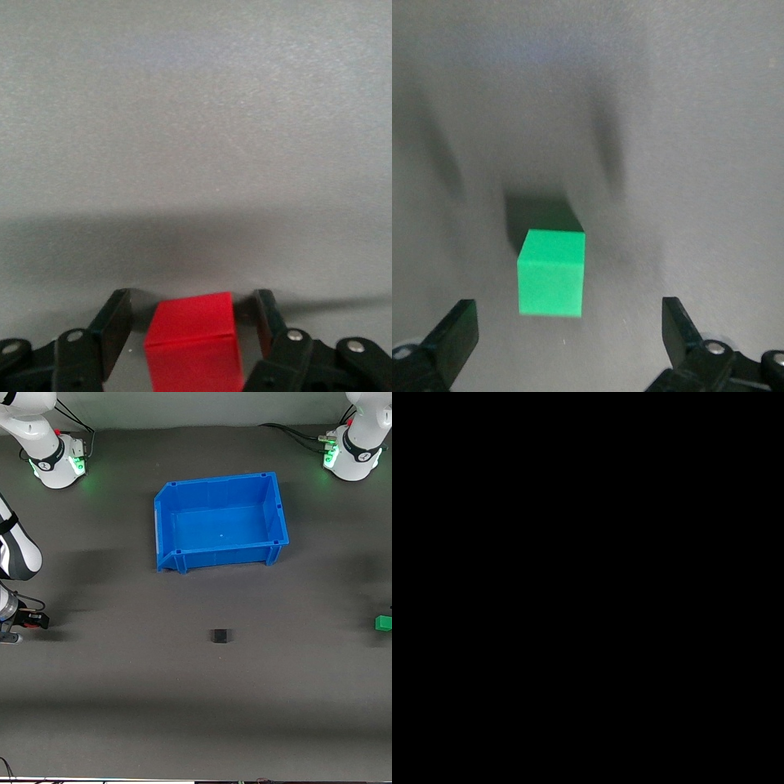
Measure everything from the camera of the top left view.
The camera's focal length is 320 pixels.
[request] Depth reading at the red cube at column 190, row 338? Give it in inches.
[reply] The red cube at column 190, row 338 sits 4.5 inches from the camera.
[request] For this image, is pixel column 104, row 284 less than 10 inches away from the camera? Return a boolean.
[reply] True
[request] I need to know: is pixel column 200, row 322 over 3 inches from the camera? Return a boolean.
[reply] True
[request] Distance, pixel column 72, row 357 to the red cube at column 190, row 338? Give it in inches.
[reply] From pixel column 72, row 357 to the red cube at column 190, row 338 it is 1.6 inches.
[request] What's the 3D distance pixel column 65, row 14 to pixel column 200, row 322? Give it in inches.
[reply] Pixel column 200, row 322 lies at a distance from pixel column 65, row 14 of about 5.6 inches.
[request] Depth-wise, pixel column 72, row 357 or pixel column 236, row 162: which comes first?
[reply] Weighing pixel column 72, row 357 against pixel column 236, row 162 for camera distance, the nearer is pixel column 72, row 357.
[request] Tell me if pixel column 82, row 163 is beyond 3.4 inches from the camera. Return a boolean.
[reply] True
[request] How far from the camera would you say pixel column 65, row 14 is? Give it in inches.
[reply] Pixel column 65, row 14 has a depth from the camera of 5.4 inches.
